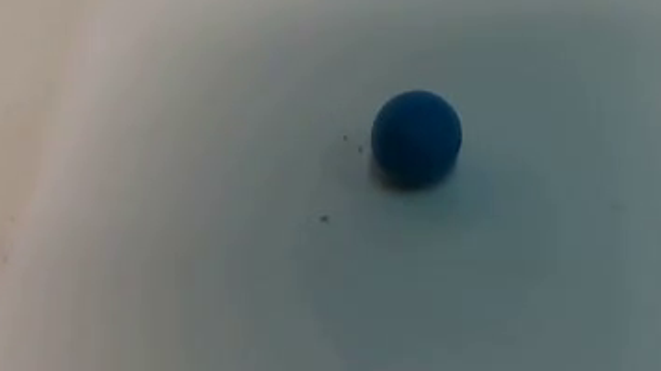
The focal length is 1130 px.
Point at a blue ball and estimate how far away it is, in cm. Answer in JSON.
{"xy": [414, 128], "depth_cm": 50.6}
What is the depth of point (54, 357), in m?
0.476
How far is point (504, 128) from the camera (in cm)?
54.9
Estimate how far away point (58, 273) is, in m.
0.506
